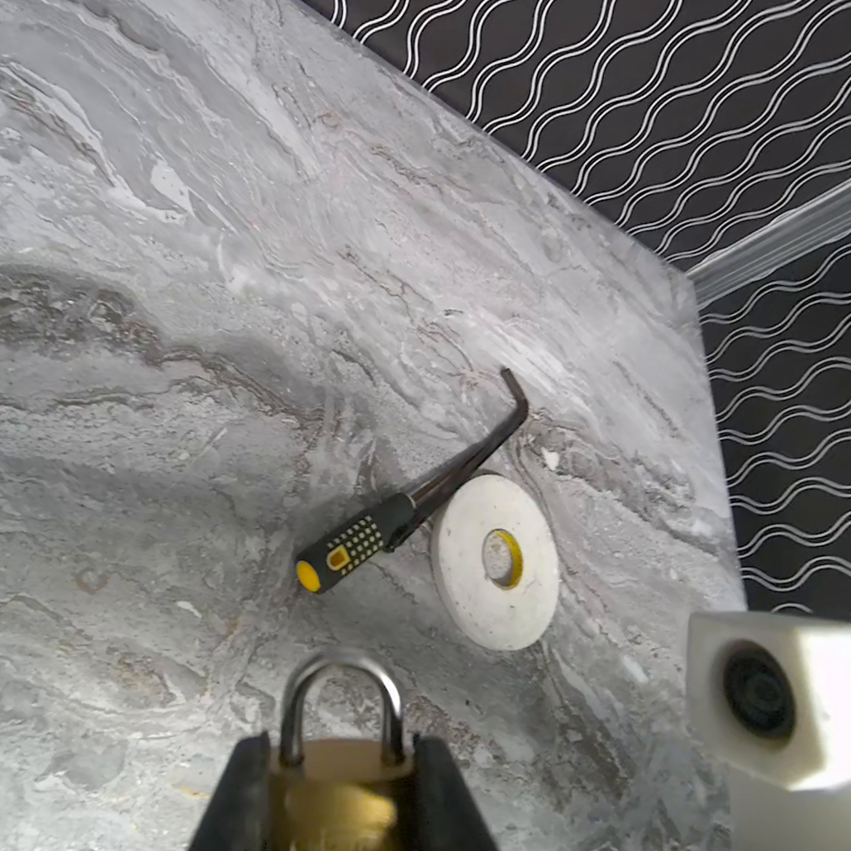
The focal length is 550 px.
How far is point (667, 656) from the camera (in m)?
0.496
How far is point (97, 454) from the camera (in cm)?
29.1
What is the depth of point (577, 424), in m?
0.518
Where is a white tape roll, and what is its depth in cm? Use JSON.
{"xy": [505, 608], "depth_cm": 39.8}
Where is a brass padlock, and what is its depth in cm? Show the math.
Pixel: (339, 781)
Opposite edges: (271, 790), (411, 789)
Span in pixels = √((411 - 271)² + (790 - 789)²) = 140 px
Real span ≈ 2.0 cm
Distance = focal length · real span / span in pixels = 550 · 2.0 / 140 = 7.9 cm
